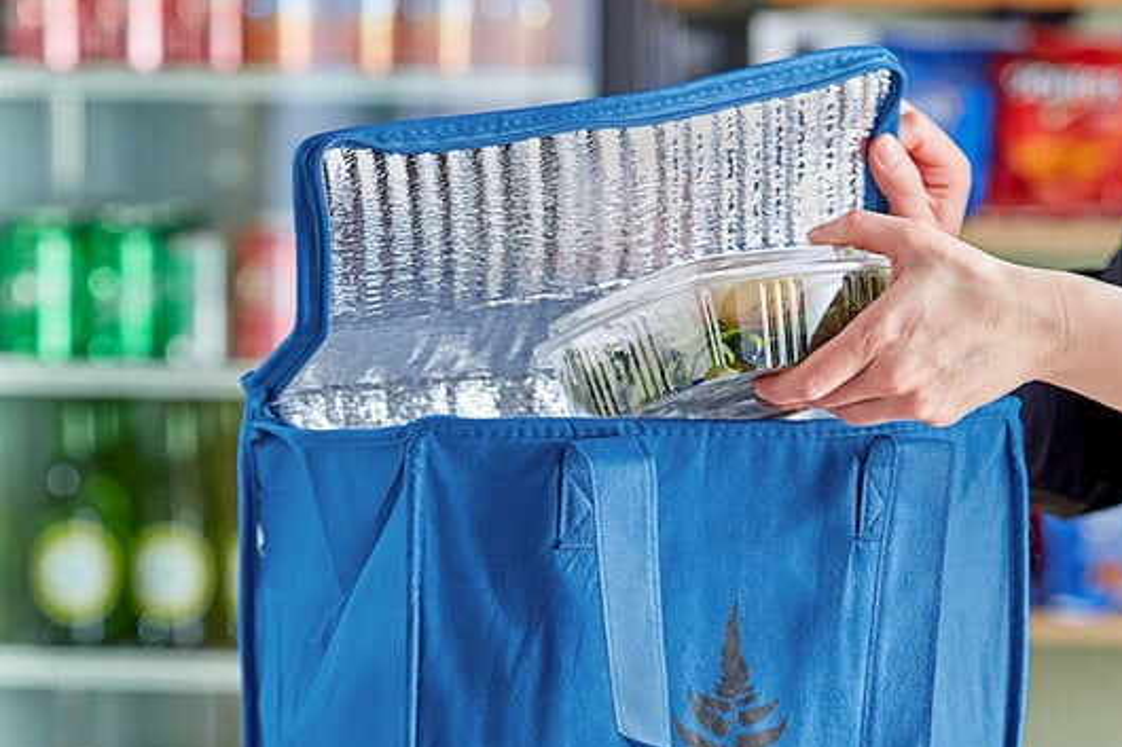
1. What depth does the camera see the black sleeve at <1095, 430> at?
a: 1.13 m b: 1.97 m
b
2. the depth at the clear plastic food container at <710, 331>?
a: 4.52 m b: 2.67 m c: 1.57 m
c
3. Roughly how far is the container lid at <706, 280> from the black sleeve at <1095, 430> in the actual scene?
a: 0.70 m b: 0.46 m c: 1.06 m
b
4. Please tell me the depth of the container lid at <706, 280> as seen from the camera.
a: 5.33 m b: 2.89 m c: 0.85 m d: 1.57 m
d
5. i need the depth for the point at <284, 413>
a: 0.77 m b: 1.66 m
b
